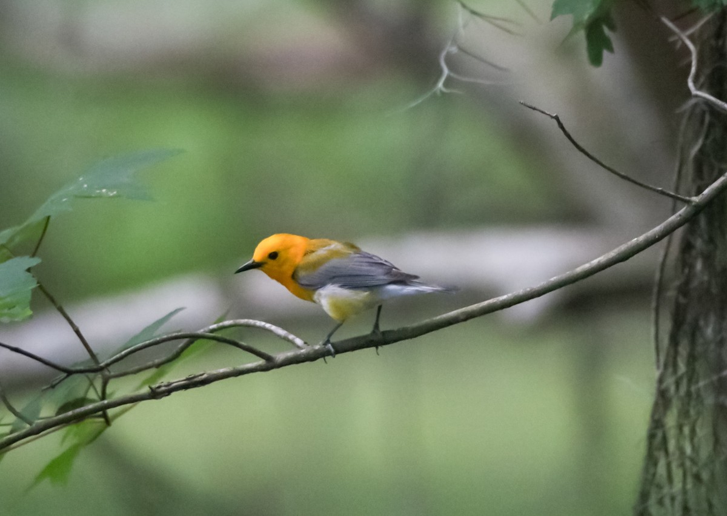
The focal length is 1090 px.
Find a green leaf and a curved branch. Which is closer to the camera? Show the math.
Green leaf: at (181, 357), depth ≈ 67.2 cm
Curved branch: at (181, 337), depth ≈ 59.7 cm
Comparison: 59.7 < 67.2
Closer: curved branch
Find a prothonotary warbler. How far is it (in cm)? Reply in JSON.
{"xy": [334, 275], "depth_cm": 70.2}
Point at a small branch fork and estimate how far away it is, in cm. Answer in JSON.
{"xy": [603, 164], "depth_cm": 56.3}
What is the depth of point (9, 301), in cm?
56.0
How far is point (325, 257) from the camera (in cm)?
69.3
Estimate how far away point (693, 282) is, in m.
0.735
